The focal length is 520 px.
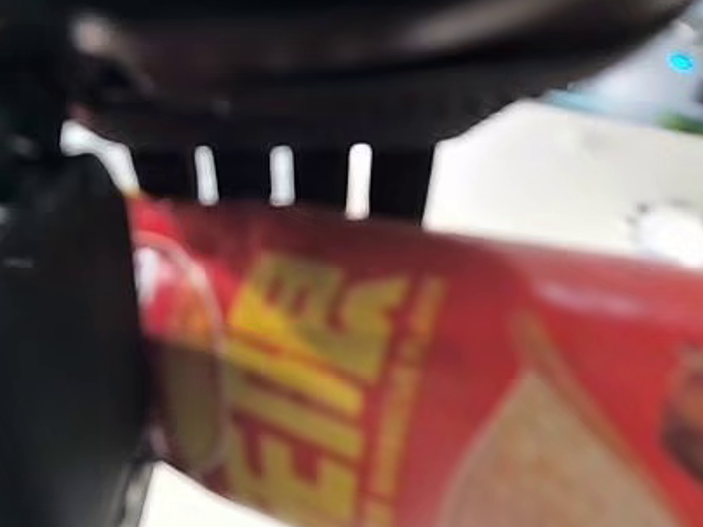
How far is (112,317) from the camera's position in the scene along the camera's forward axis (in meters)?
0.067

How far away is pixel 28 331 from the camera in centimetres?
5.5

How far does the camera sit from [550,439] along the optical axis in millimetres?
67

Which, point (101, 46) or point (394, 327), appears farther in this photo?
point (394, 327)

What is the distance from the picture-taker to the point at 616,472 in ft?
0.213

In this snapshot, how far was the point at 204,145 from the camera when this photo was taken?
7.4 cm

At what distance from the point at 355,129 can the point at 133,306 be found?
0.129 feet

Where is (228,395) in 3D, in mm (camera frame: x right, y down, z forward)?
(-19, 21, 81)

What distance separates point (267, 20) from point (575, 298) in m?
0.051

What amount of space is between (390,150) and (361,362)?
39mm

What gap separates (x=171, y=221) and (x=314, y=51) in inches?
1.91

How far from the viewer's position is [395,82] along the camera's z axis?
0.057 meters

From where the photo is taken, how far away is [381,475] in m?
0.075

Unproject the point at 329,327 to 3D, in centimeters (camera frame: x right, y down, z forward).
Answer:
(-0.3, 0.9, 7.7)

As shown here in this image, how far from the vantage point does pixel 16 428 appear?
0.057 metres

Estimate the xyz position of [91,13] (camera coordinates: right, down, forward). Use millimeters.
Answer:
(-23, -22, 46)

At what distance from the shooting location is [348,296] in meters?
0.077

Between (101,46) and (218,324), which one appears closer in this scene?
(101,46)

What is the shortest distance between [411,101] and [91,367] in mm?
52

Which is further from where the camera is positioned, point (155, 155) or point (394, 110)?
point (155, 155)
